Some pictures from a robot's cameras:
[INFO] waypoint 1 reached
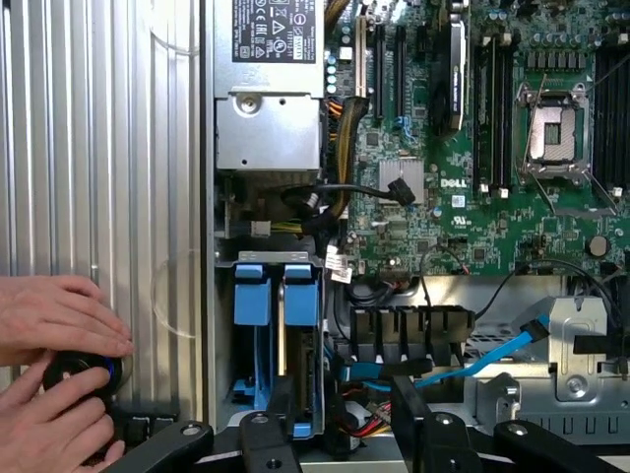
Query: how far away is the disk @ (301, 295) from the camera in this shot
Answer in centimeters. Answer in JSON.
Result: {"answer_cm": 25.0}
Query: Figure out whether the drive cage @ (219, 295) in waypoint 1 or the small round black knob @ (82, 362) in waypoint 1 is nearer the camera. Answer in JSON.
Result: {"answer": "drive cage"}
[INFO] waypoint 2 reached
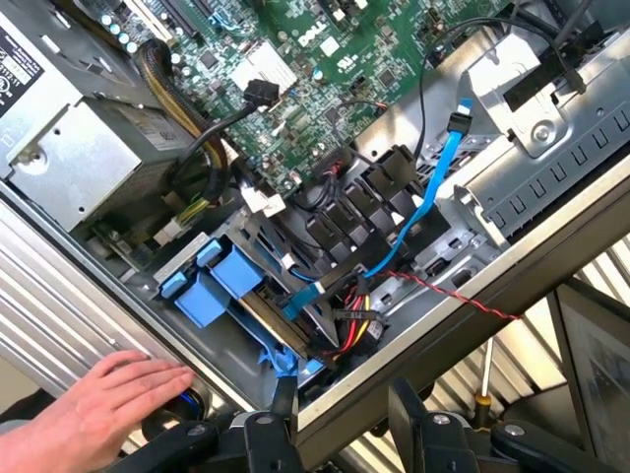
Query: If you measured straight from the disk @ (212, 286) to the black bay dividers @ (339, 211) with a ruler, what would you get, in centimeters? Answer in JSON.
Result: {"answer_cm": 11.2}
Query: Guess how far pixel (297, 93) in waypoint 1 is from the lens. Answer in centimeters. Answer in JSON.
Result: {"answer_cm": 23.5}
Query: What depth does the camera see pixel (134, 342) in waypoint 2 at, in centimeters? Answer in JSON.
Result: {"answer_cm": 43.3}
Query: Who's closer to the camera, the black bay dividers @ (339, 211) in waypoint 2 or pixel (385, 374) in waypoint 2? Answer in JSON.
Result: {"answer": "pixel (385, 374) in waypoint 2"}
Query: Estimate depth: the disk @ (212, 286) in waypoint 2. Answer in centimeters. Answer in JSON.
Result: {"answer_cm": 25.7}
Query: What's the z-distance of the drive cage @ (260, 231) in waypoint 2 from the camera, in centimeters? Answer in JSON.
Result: {"answer_cm": 31.6}
